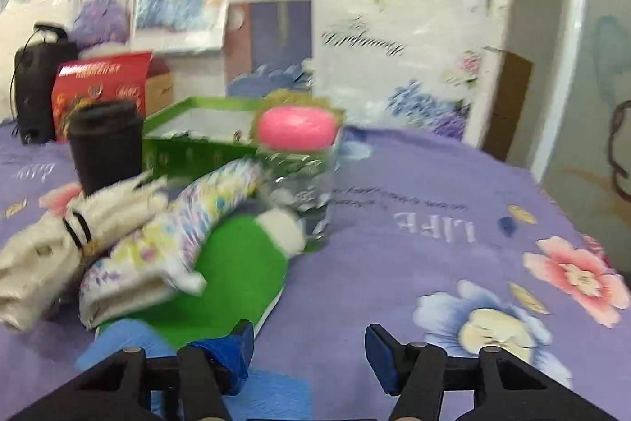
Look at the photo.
Compute the real length of the pink lid. (Unit: cm) Tell me briefly.

Maybe 6.7 centimeters.

